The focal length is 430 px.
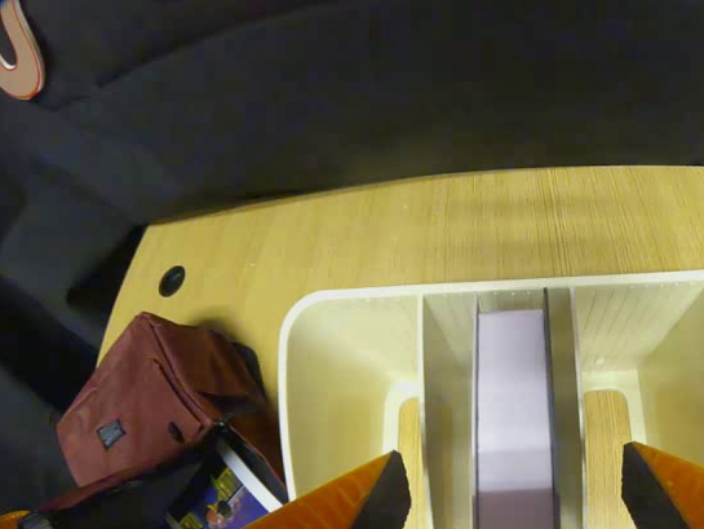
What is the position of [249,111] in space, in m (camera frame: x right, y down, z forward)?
(-0.102, -0.153, 0.349)

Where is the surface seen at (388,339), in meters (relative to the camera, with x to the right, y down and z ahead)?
(0.024, 0.058, 0.279)

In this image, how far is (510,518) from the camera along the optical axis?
10.1cm

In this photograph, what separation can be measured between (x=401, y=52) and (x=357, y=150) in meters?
0.149

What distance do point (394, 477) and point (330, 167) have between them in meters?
0.384

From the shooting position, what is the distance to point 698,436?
0.534ft

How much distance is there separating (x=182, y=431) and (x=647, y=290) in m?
0.370

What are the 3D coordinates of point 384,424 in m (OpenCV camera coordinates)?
(0.021, 0.161, 0.348)

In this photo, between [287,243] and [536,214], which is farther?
[287,243]

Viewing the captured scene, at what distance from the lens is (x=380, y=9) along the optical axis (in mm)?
237

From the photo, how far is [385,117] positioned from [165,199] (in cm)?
34.7

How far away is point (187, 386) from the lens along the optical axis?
326mm

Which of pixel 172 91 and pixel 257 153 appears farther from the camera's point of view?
pixel 257 153

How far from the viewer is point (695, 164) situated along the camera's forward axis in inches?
13.71

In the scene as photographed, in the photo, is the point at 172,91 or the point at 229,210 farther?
the point at 229,210

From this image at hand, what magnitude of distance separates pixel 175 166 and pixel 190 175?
2.7 centimetres

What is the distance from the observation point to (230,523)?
0.309 m

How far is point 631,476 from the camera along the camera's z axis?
102mm

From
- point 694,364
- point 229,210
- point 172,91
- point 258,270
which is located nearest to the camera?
point 694,364

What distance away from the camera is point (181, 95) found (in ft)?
1.059

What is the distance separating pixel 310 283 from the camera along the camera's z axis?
483 mm

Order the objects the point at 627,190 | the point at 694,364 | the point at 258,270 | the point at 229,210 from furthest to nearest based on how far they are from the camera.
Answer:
the point at 229,210
the point at 258,270
the point at 627,190
the point at 694,364

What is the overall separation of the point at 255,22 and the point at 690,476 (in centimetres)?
37.1
